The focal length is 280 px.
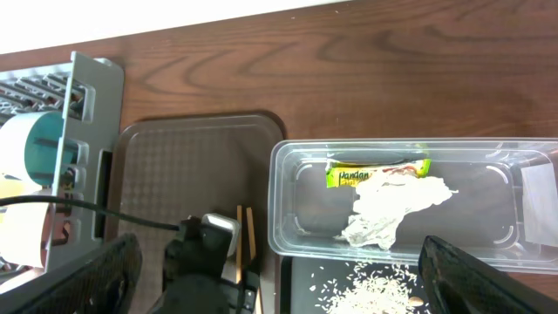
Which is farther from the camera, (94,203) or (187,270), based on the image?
(94,203)

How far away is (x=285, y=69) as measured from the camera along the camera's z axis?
46.6 cm

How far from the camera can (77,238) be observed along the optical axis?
0.421m

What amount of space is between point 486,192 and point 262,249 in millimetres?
313

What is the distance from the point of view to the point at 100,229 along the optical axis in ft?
1.520

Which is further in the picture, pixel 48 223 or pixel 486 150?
pixel 48 223

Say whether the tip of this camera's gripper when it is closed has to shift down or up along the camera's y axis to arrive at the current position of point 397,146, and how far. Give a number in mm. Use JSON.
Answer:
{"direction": "up", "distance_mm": 47}

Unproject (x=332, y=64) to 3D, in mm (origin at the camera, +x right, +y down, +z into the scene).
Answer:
(90, -145, 451)

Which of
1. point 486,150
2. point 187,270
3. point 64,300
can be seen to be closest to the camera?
point 64,300

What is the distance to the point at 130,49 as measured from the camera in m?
0.542

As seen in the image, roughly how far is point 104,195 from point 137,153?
8.9cm

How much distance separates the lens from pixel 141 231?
46.4 cm

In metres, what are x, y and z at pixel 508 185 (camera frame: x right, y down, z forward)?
(0.304, 0.039, 0.366)

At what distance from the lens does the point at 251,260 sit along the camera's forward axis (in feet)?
1.305

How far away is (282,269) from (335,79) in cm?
29.7

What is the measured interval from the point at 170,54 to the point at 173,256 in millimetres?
374

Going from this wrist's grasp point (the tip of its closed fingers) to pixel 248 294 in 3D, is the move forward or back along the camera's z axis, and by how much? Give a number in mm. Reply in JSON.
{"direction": "forward", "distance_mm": 234}

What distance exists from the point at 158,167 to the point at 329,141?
0.994 feet

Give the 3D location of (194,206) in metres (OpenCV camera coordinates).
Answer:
(-0.131, 0.081, 0.456)

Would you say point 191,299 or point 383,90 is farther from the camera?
point 383,90

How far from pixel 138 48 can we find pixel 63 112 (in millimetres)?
196

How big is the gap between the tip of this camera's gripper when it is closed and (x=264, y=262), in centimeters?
33.9

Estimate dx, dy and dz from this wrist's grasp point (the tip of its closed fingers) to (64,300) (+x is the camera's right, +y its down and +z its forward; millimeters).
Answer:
(-48, -2, -31)

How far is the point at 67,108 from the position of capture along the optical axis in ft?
1.356

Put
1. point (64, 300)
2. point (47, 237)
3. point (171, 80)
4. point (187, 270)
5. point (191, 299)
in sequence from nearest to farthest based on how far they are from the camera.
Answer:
point (64, 300) < point (191, 299) < point (187, 270) < point (47, 237) < point (171, 80)

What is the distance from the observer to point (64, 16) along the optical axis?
50.2cm

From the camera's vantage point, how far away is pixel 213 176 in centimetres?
45.8
